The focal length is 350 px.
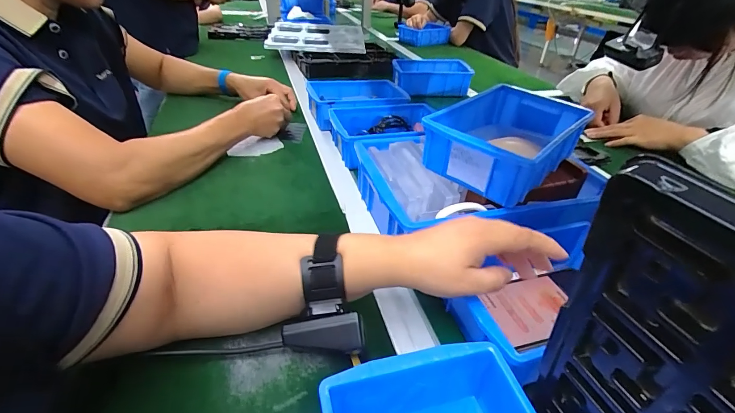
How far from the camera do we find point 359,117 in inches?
27.20

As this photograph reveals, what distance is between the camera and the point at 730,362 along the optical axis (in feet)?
0.397

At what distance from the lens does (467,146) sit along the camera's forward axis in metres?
0.377

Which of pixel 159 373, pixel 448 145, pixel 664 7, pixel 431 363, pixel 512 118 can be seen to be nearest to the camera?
pixel 431 363

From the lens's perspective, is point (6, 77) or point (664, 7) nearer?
point (6, 77)

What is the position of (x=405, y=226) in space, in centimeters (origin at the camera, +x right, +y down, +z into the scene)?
(3.7, 2.0, 35.0)

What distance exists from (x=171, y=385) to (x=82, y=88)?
1.710 ft

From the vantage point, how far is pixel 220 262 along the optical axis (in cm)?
29.7

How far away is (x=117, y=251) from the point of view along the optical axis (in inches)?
10.04

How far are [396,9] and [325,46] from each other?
55.29 inches

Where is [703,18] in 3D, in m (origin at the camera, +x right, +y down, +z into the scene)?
(0.576, -0.323, 0.608)

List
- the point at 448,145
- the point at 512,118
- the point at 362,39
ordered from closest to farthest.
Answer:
the point at 448,145 → the point at 512,118 → the point at 362,39

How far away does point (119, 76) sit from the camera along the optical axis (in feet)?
2.200

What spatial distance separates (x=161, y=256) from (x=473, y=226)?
0.842 feet

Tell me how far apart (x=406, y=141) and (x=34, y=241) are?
0.413 meters

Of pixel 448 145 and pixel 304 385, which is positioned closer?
pixel 304 385

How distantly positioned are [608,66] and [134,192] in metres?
1.022

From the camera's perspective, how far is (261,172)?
1.893 feet

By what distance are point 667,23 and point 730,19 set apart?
87mm

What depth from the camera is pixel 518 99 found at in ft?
1.654

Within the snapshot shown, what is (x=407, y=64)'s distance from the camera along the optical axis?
3.335ft

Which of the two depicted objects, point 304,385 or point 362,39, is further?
point 362,39

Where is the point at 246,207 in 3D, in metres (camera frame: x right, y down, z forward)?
(-0.177, 0.001, 0.520)
